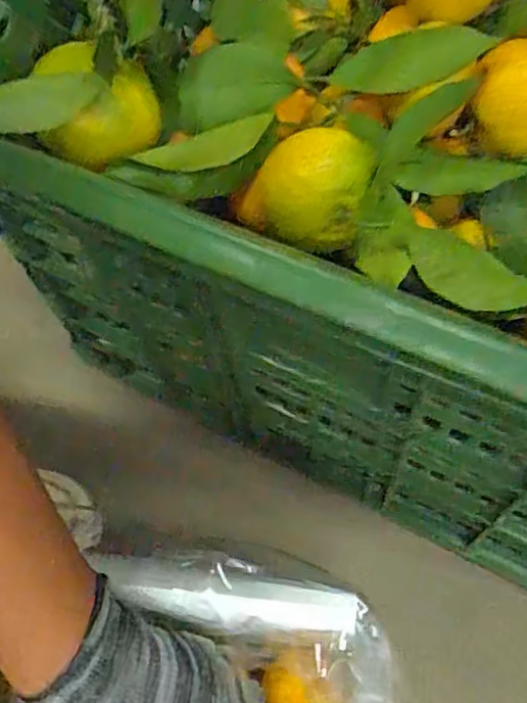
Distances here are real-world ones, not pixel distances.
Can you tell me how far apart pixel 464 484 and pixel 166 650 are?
203 millimetres

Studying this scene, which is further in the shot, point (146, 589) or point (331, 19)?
point (331, 19)

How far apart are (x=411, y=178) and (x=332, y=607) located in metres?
0.232

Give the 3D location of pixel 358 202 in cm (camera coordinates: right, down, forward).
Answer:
(4.8, -7.4, 31.1)

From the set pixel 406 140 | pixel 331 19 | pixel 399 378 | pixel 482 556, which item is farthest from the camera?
pixel 482 556

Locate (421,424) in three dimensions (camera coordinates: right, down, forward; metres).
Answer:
(0.090, 0.042, 0.347)

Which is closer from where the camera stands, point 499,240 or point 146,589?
point 146,589

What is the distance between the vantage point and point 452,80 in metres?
0.324

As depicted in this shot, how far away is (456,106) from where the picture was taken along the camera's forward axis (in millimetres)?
331

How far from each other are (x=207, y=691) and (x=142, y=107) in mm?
278

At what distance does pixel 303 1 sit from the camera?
0.382m

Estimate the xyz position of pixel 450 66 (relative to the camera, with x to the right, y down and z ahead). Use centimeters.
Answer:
(9.8, -14.9, 32.4)

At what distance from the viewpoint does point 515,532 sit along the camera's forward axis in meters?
0.401

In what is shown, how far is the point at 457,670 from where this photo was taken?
436 mm

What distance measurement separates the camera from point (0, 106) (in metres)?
0.273

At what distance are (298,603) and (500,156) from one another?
10.24 inches

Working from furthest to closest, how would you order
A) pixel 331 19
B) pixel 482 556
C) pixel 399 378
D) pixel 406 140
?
pixel 482 556
pixel 331 19
pixel 406 140
pixel 399 378

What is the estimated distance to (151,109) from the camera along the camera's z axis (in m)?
0.307

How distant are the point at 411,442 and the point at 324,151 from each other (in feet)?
0.589

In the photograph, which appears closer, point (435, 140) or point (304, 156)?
point (304, 156)

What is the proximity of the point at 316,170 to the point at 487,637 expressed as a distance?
36.1 cm

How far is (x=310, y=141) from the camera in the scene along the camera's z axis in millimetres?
303

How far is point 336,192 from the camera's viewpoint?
0.298 m
